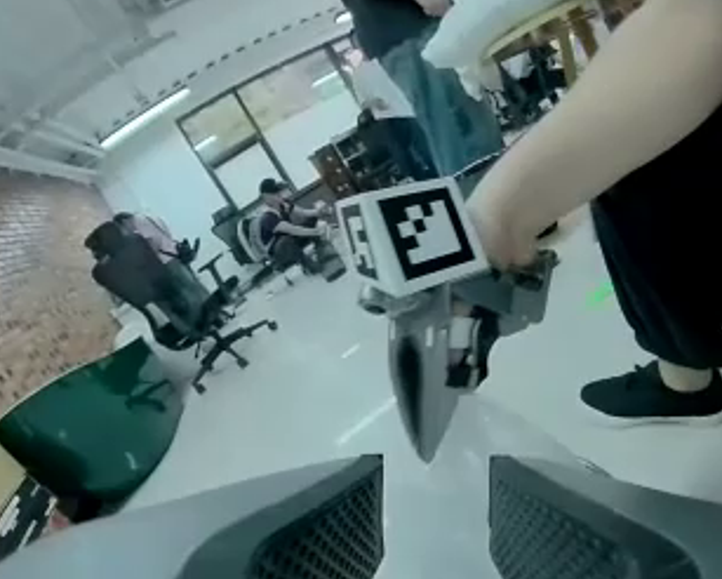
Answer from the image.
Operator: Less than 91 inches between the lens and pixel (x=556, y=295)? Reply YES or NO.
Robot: YES.
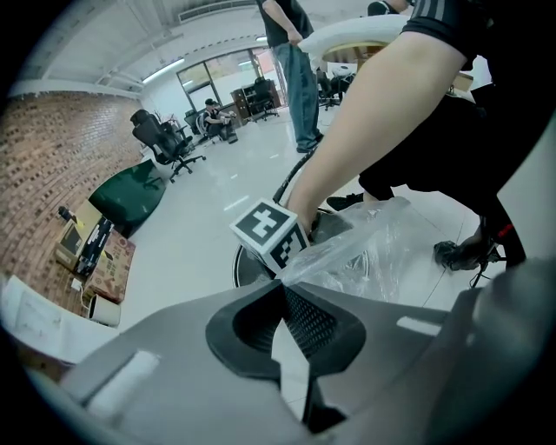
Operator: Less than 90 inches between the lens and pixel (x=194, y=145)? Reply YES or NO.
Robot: NO.
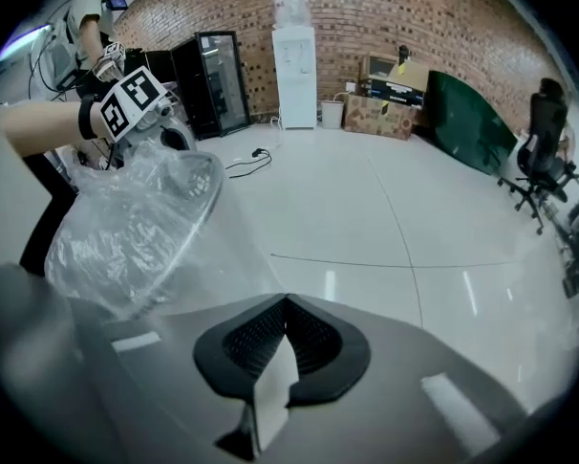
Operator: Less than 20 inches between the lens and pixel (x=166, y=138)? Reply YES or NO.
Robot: YES.
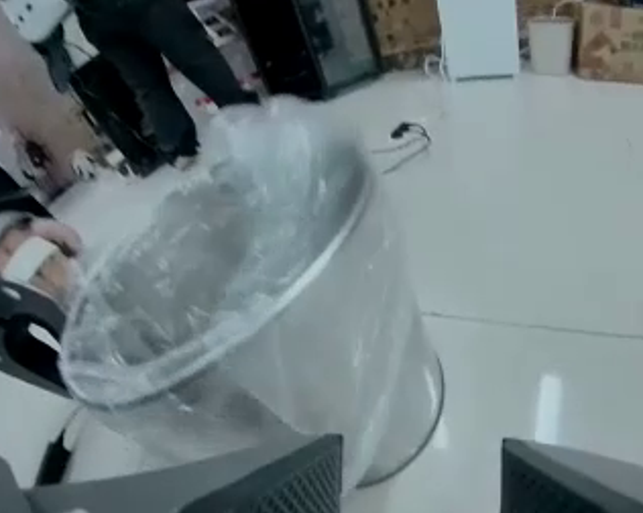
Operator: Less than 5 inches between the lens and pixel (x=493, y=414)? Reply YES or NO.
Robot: NO.
